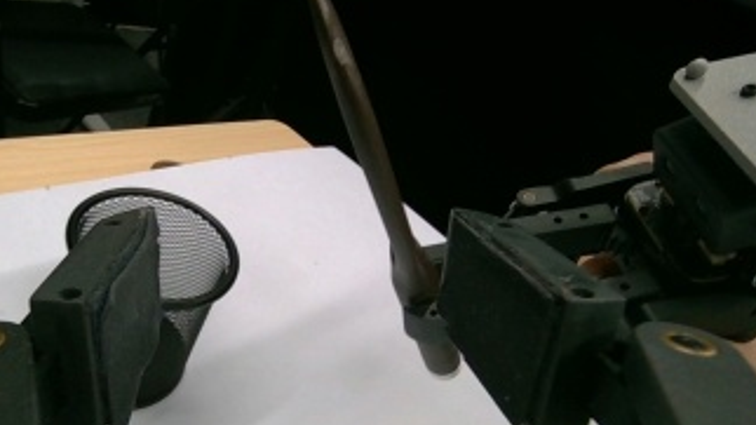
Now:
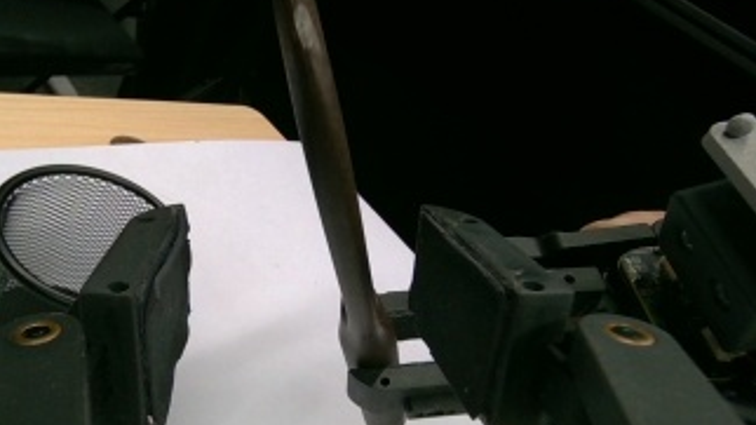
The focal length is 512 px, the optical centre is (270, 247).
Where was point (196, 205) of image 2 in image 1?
[238, 215]
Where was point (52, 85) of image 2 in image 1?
[87, 124]
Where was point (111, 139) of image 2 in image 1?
[152, 165]
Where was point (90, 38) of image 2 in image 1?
[118, 76]
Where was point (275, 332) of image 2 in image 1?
[321, 323]
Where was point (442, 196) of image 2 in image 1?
[474, 183]
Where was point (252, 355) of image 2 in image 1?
[302, 345]
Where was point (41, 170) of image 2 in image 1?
[103, 194]
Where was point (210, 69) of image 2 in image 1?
[232, 89]
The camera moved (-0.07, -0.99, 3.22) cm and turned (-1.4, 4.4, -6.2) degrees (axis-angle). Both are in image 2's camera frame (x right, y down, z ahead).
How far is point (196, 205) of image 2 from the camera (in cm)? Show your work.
In image 1: (238, 215)
Lens distortion: small
With the camera's turn undone = (238, 215) rotated by (1.4, -4.4, 6.2) degrees = (203, 197)
Shift in y = 197 - 205 = -8 px, too small to triangulate
Estimated depth ~ 44.6 cm
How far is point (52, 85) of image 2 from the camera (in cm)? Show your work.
In image 1: (87, 124)
Lens distortion: small
With the camera's turn undone = (87, 124) rotated by (1.4, -4.4, 6.2) degrees = (56, 85)
Shift in x = 56 - 52 = 4 px, too small to triangulate
Estimated depth ~ 150.9 cm
